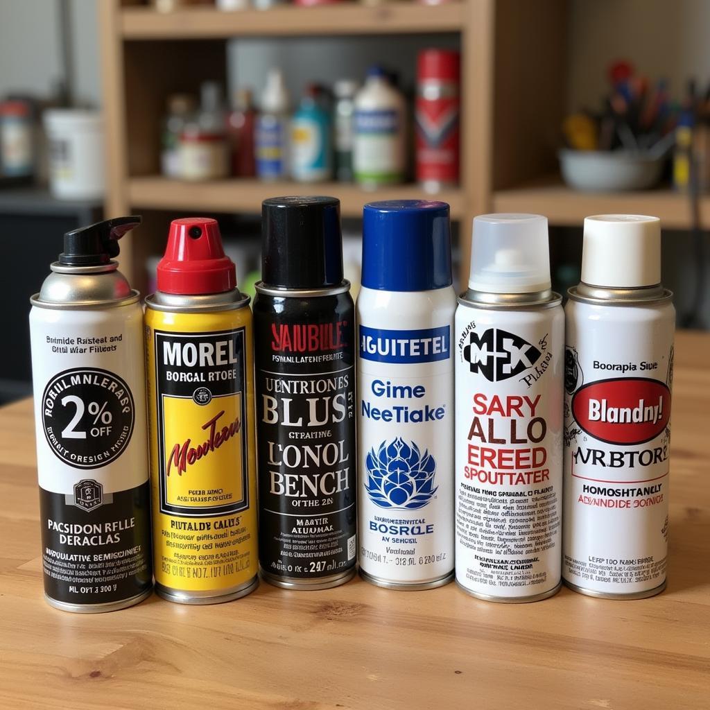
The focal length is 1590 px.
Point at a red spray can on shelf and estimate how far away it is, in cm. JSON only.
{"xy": [438, 118], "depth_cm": 188.7}
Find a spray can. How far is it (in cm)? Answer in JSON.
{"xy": [92, 426], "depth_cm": 82.3}
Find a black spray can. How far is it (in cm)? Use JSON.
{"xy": [304, 396], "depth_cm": 84.1}
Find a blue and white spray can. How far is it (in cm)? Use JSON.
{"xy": [405, 396], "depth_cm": 84.2}
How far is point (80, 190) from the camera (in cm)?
224.6
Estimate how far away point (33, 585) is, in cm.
88.4
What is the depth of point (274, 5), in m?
1.919
